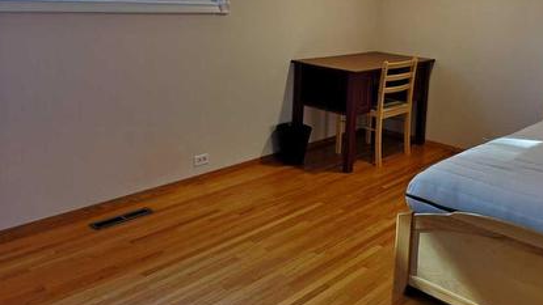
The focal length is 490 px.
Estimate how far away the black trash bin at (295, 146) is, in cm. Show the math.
Endpoints: (291, 122), (291, 164)
Actual span ≈ 33.8 cm
Span in pixels = 164 − 122 = 42 px
Depth = focal length × actual span / span in pixels = 490 × 33.8 / 42 = 394.3 cm
